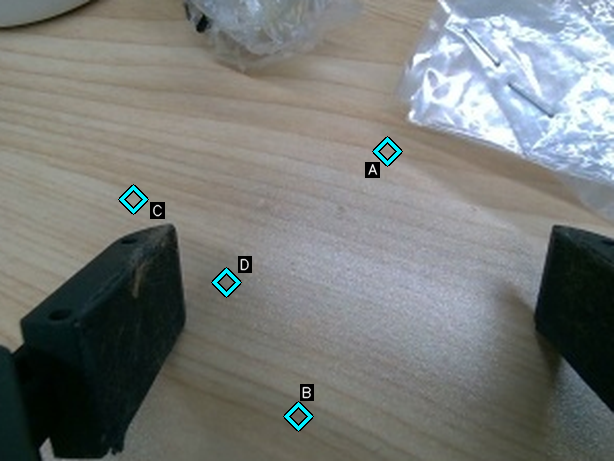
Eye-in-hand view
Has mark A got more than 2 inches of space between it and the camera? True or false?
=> true
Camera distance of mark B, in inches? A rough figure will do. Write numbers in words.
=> four inches
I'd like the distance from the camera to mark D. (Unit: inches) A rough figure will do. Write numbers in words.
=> four inches
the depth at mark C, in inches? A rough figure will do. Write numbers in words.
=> five inches
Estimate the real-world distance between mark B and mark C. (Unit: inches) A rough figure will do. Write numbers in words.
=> three inches
